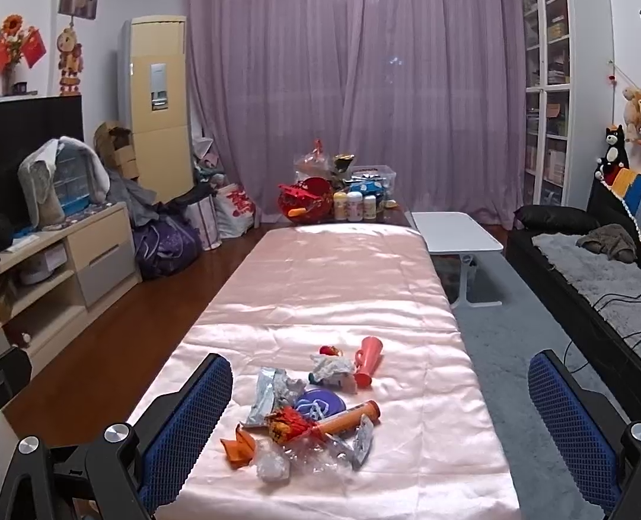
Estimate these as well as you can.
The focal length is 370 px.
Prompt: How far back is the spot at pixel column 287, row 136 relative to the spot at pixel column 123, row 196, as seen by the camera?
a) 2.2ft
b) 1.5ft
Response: a

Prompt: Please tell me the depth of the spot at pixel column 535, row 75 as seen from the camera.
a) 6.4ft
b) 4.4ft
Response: a

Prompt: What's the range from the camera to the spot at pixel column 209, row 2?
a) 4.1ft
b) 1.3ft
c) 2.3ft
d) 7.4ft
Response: d

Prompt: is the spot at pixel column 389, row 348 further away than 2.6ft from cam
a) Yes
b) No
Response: b

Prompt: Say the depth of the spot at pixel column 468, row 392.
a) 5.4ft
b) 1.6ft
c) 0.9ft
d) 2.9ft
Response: b

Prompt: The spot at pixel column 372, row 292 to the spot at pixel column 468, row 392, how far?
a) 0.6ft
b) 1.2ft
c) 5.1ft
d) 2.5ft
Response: b

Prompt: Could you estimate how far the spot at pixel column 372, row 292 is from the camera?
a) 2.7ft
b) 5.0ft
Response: a

